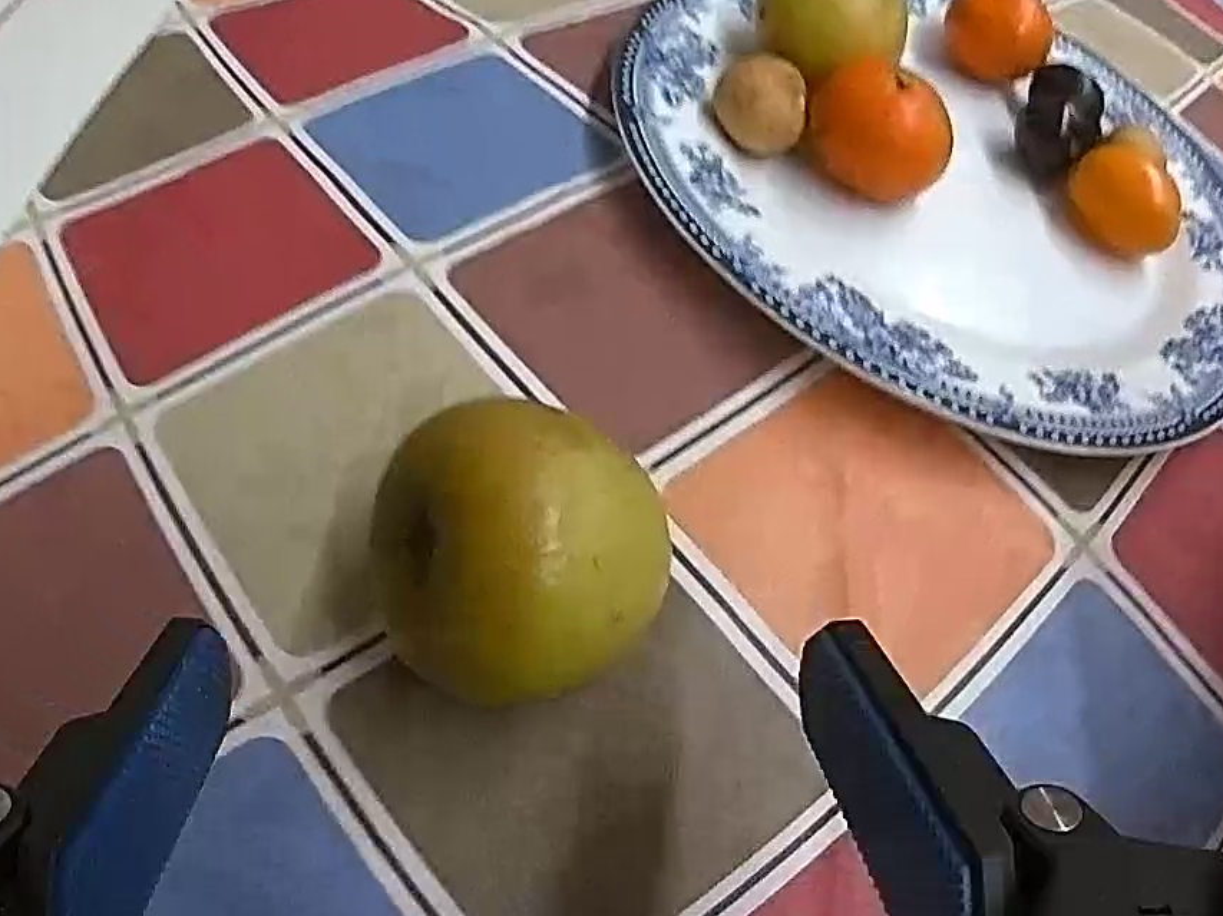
What's the green apple at pixel (521, 541)'s width? Use a full sentence.
The real-world width of the green apple at pixel (521, 541) is close to 4.5 cm.
How far into the scene is the blue-and-white plate, counting from the camera? Tell me briefly.
The scene depth at the blue-and-white plate is 20.0 cm.
Nearer to camera: the green apple at pixel (521, 541), or the orange at pixel (879, 134)? Use a full sentence.
In the depth comparison of the green apple at pixel (521, 541) and the orange at pixel (879, 134), the closer one is the green apple.
Distance, the blue-and-white plate at pixel (967, 301) to the green apple at pixel (521, 541)? Use a full sentence.
A straight line from the blue-and-white plate at pixel (967, 301) to the green apple at pixel (521, 541) would be 14.5 cm long.
